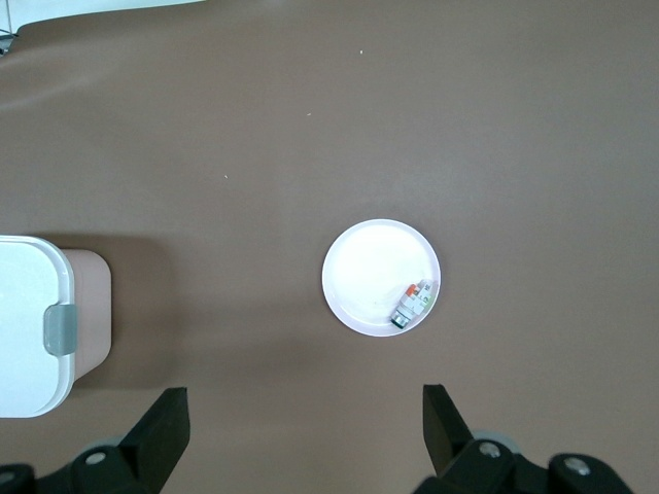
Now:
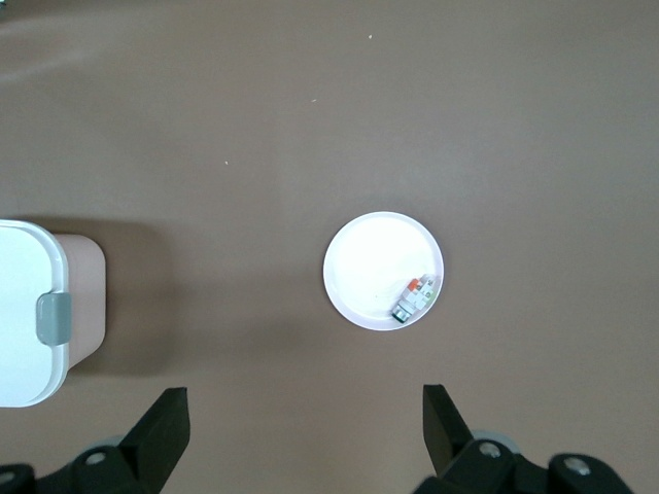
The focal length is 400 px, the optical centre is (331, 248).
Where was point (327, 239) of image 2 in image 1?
[325, 247]
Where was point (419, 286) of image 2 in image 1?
[416, 291]
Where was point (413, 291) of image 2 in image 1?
[411, 296]
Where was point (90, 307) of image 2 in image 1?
[95, 319]
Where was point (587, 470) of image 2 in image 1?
on the gripper
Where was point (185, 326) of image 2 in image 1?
[189, 337]
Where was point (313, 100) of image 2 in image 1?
[308, 114]
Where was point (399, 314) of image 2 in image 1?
[397, 320]
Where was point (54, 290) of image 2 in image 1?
[60, 302]
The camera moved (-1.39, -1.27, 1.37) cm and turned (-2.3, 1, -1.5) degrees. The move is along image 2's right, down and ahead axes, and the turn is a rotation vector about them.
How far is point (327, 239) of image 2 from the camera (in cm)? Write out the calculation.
In image 1: (325, 247)
Lens distortion: small
Without the rotation = (325, 247) rotated by (2.3, -1, 1.5) degrees = (318, 231)
Shift in x = 318 - 327 = -9 px, too small to triangulate
Estimated depth ≈ 63.0 cm
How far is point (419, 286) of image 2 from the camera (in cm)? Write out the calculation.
In image 1: (416, 291)
Lens distortion: small
Without the rotation = (416, 291) rotated by (2.3, -1, 1.5) degrees = (408, 277)
Shift in x = 408 - 419 = -11 px
Pixels from centre = 408 - 331 = 77 px
Depth = (focal length · move right - pixels from centre · move ahead) / shift = (400 · (-1.39) - 77 · 1.37) / (-11) = (-556 - 105.49) / (-11) = -661.49 / (-11) = 60.1 cm
